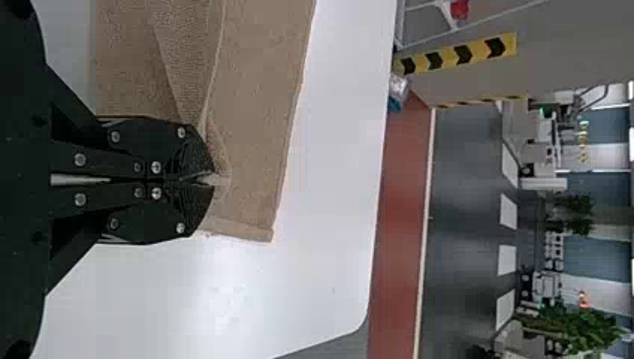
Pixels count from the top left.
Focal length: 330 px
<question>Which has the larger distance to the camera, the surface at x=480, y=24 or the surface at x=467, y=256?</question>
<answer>The surface at x=467, y=256</answer>
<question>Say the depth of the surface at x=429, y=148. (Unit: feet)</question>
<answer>10.1 ft</answer>
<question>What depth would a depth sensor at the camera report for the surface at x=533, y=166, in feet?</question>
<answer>26.0 ft</answer>
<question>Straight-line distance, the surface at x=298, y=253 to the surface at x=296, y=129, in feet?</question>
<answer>0.5 ft</answer>
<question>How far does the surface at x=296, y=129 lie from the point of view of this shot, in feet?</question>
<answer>1.3 ft</answer>
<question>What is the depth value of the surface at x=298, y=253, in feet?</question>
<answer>1.4 ft</answer>
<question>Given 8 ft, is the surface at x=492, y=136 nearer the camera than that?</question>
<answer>No</answer>
